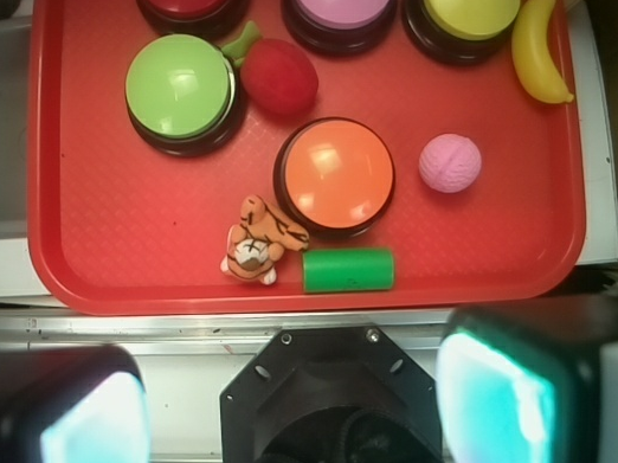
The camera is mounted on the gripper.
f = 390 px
Query: would the orange button be more than 6.8 inches across
Yes or no?
Result: No
Query: Hey, how wide's the ball?
Result: It's about 1.6 inches across.
Query: What is the distance between the camera and the ball?
Result: 10.0 inches.
